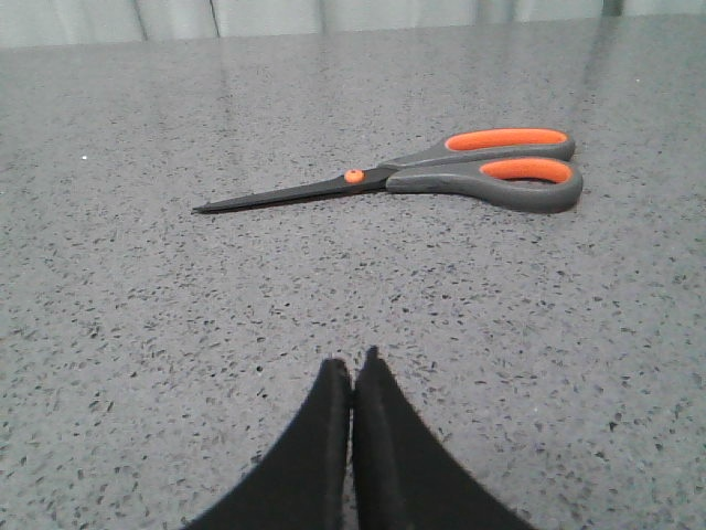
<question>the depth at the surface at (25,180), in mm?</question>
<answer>301 millimeters</answer>
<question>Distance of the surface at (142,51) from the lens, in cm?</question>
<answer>51.1 centimeters</answer>
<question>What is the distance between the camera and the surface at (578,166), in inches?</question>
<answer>11.7 inches</answer>
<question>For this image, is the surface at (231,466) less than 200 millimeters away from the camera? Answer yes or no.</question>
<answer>yes</answer>
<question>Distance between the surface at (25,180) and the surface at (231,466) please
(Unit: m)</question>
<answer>0.230 meters</answer>
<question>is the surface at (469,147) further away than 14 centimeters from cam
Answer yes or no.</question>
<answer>yes</answer>
